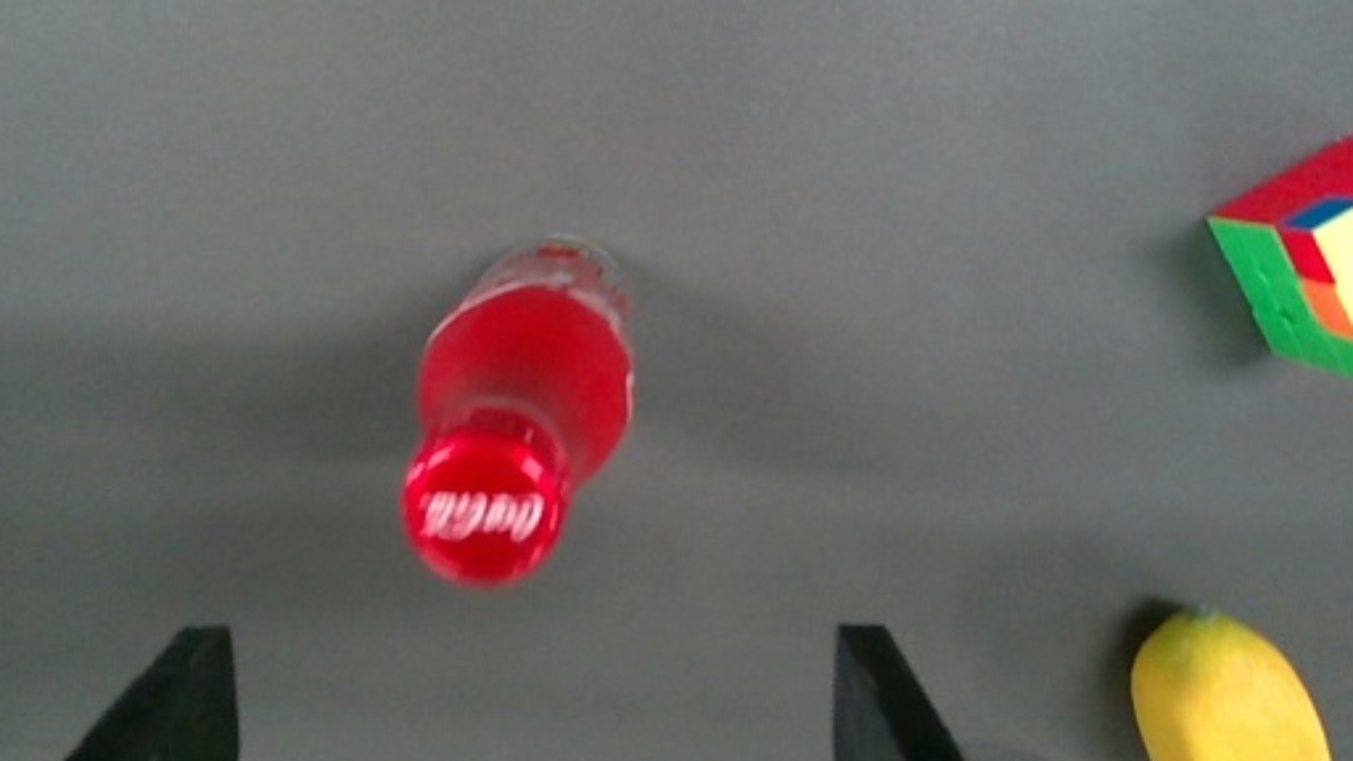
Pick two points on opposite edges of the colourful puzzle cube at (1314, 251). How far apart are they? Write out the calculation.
Actual span ~ 6.8 cm
Edge pixels: (1314, 157), (1314, 363)
Span in pixels = 363 - 157 = 206 px
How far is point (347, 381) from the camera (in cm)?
35.6
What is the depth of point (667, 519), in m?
0.364
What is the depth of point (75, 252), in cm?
34.8
